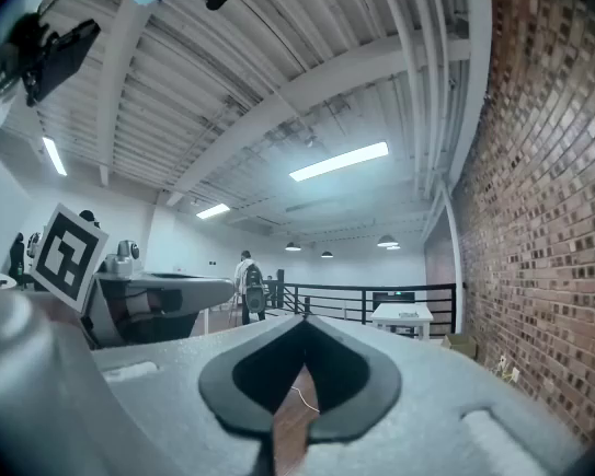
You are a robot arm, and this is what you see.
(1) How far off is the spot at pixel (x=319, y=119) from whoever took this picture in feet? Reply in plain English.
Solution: 5.7 ft or so.
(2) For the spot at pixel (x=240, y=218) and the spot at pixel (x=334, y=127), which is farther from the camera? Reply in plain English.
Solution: The spot at pixel (x=240, y=218) is further away.
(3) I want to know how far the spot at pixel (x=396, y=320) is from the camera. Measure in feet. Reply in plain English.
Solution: That's 4.4 ft.
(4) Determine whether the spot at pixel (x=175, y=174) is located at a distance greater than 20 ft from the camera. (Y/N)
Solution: N
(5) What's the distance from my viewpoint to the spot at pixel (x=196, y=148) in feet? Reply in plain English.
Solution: Close to 7.2 ft.
